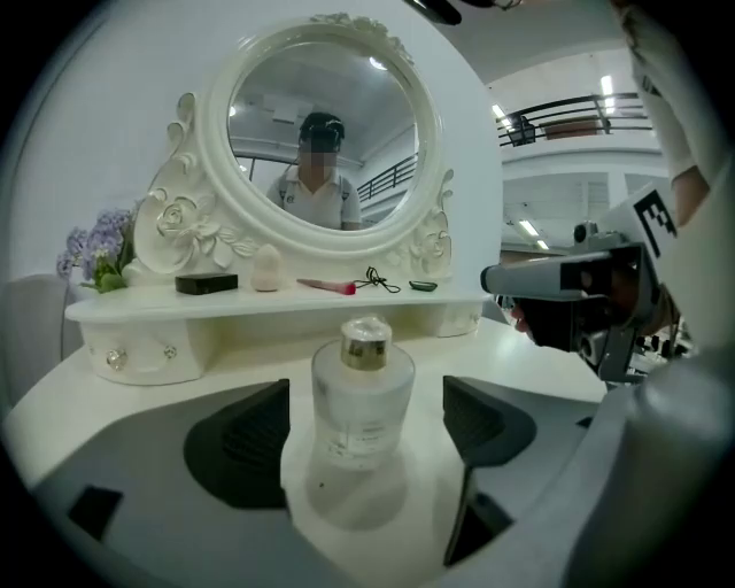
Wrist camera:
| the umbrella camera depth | not found |
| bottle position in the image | <362, 395> |
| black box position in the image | <207, 284> |
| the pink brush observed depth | 23.8 centimeters |
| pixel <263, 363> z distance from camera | 19.7 centimeters |
